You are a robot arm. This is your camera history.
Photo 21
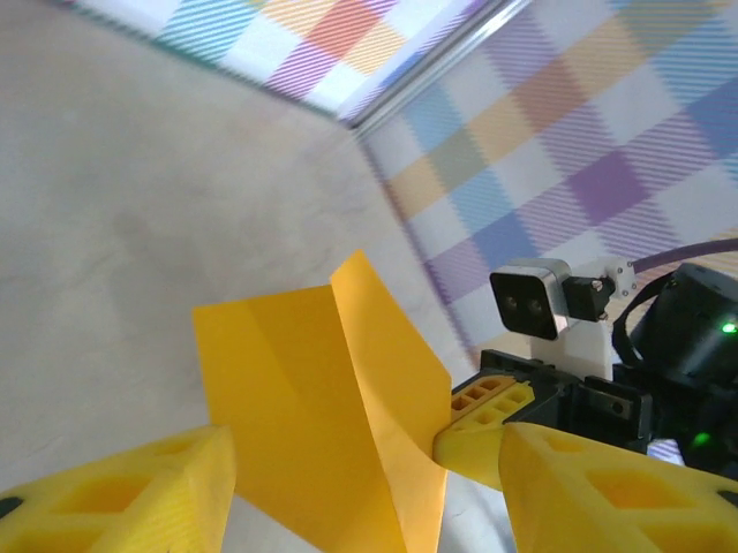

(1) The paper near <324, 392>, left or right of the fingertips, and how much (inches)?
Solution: left: 0.7 inches
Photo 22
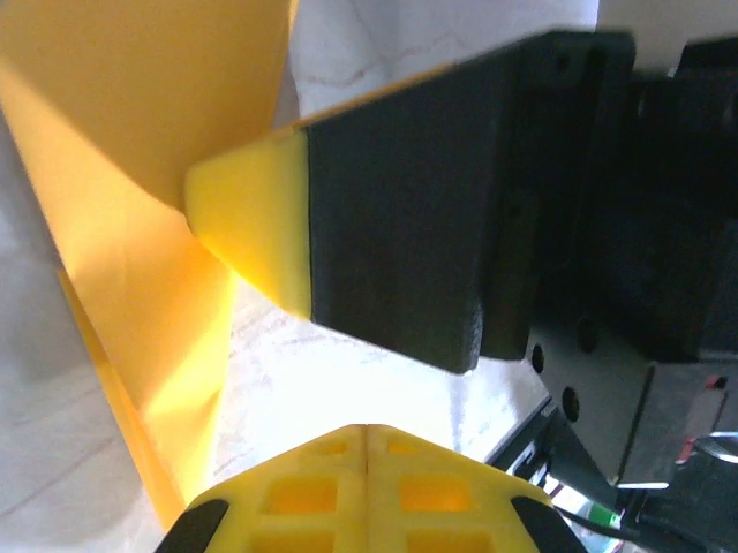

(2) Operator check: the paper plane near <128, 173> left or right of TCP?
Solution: left
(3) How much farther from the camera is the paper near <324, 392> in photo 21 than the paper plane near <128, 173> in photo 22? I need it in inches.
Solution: 4.4 inches
